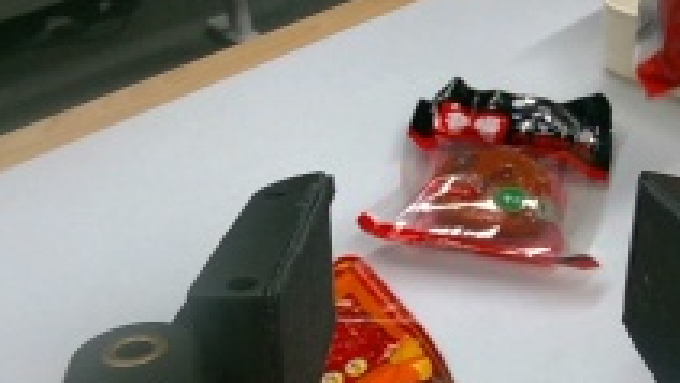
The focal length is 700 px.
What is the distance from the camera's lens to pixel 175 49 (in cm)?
207.4

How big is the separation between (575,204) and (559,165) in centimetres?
2.7

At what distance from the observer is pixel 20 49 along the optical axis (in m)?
2.135

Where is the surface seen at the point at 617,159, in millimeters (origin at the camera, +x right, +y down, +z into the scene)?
(160, -19, 390)

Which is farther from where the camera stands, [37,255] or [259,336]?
[37,255]

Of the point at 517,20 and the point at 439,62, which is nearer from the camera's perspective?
the point at 439,62

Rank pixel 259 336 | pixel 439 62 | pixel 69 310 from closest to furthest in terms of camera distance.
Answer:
pixel 259 336
pixel 69 310
pixel 439 62

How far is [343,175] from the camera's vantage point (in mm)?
402

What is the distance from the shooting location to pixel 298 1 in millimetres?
2278

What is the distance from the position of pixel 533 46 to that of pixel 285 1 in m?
1.864

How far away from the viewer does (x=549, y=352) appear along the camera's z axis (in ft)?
0.937

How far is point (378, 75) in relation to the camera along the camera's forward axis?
491 mm

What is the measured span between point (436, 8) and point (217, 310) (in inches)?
20.77

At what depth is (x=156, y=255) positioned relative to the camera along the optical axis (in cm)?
36.3

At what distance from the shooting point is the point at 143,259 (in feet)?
1.189

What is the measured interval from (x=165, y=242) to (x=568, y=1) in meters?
0.379

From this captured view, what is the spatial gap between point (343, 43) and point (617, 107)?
206 mm

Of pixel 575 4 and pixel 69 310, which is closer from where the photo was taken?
pixel 69 310

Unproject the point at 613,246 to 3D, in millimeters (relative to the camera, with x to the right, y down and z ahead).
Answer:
(137, 27, 333)

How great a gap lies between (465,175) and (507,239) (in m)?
0.045

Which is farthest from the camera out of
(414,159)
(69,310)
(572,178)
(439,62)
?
(439,62)

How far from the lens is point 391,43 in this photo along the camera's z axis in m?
0.527

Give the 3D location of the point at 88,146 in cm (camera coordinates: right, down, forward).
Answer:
(-14.8, -2.6, 44.9)
